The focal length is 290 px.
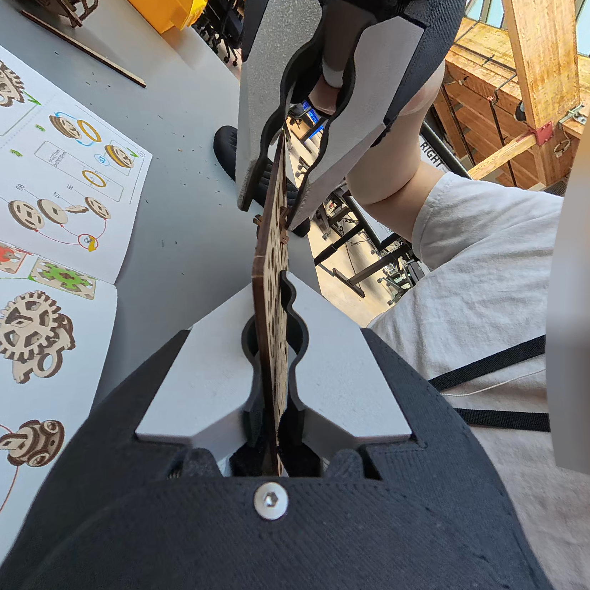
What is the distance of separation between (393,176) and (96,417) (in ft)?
1.319

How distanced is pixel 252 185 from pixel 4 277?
0.366 feet

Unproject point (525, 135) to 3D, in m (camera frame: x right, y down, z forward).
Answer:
(3.511, -2.433, 4.684)

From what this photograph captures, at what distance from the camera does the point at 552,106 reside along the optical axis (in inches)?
173.67

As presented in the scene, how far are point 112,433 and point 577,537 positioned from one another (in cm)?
33.3

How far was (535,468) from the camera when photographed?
250mm

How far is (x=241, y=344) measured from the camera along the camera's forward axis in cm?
8.9

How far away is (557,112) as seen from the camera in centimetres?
449.9

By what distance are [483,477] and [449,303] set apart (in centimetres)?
33.8

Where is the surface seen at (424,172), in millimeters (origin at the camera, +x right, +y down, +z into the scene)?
(176, -168, 411)

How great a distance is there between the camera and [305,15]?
0.130 meters

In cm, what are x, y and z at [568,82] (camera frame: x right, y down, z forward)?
(372.3, -289.8, 423.5)

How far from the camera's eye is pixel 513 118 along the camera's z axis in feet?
17.120

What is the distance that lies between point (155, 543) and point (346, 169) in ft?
0.487

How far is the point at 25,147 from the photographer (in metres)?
0.158

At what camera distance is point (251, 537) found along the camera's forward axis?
4.5cm

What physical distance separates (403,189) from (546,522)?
0.377m

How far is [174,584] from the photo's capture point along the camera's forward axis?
4.0 centimetres
